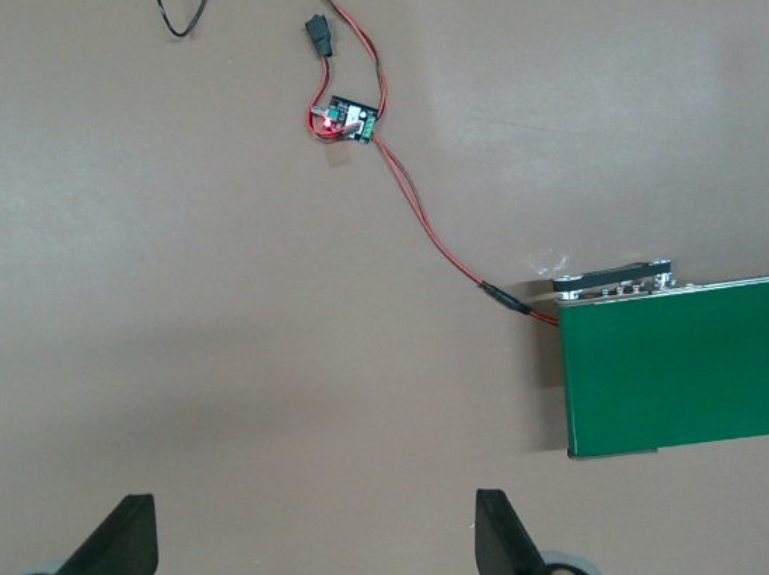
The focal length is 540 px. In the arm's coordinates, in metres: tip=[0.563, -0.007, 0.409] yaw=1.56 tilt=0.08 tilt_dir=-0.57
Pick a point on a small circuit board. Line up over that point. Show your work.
Small circuit board: pixel (343, 112)
Spot straight below the gripper: (360, 297)
Error right in the image ≈ -0.014 m
Error up in the image ≈ 0.187 m
Image right, in the arm's axes = (cos(yaw), sin(yaw)) = (cos(1.56), sin(1.56)) = (0.011, 1.000)
Image up, in the arm's axes = (-sin(yaw), cos(yaw)) = (-1.000, 0.011)
Move = error right × image right + error up × image up = -0.014 × (0.011, 1.000) + 0.187 × (-1.000, 0.011) = (-0.187, -0.012) m
New position = tip + move = (0.563, -0.007) + (-0.187, -0.012) = (0.376, -0.019) m
Distance to move = √((-0.187)² + (-0.012)²) = 0.187 m
Lined up before the move (within 0.02 m)? 0.187 ≥ 0.02, so no
